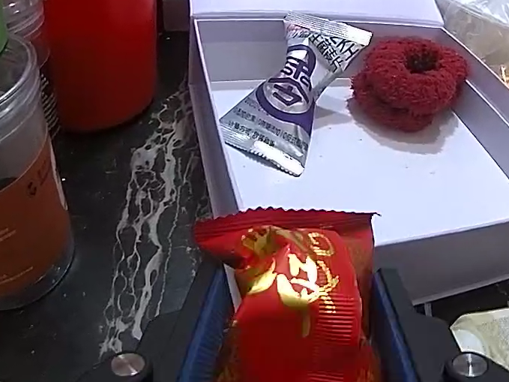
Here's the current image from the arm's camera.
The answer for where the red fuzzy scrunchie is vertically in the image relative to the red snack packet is up.
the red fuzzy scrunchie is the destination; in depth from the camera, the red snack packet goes farther
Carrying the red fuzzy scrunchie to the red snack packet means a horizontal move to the left in the frame.
